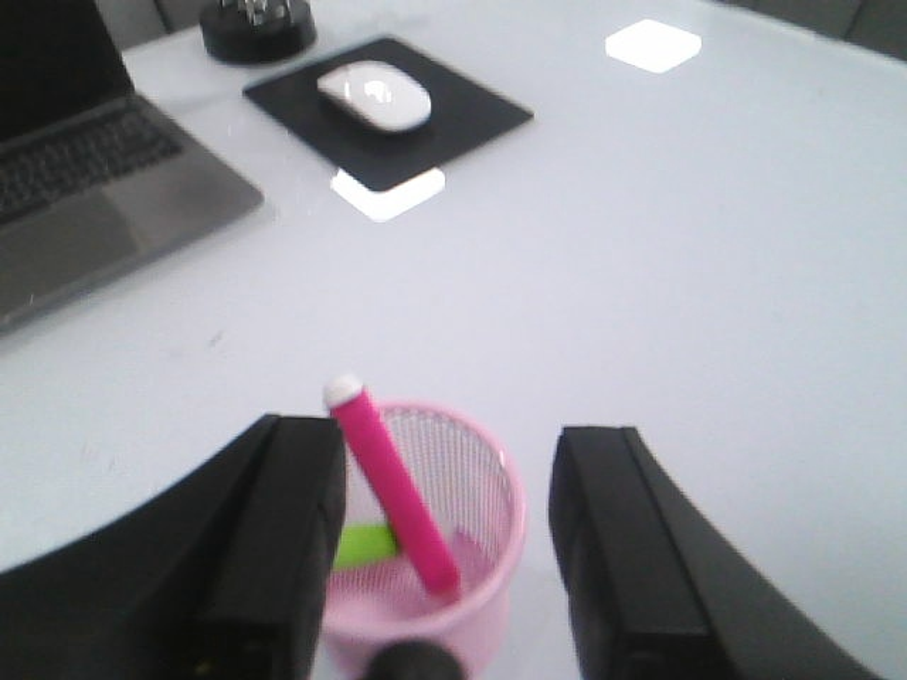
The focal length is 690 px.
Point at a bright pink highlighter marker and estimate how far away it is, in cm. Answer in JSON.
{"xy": [347, 400], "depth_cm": 23.0}
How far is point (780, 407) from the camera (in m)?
0.37
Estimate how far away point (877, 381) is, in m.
0.38
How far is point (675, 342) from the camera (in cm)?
40.3
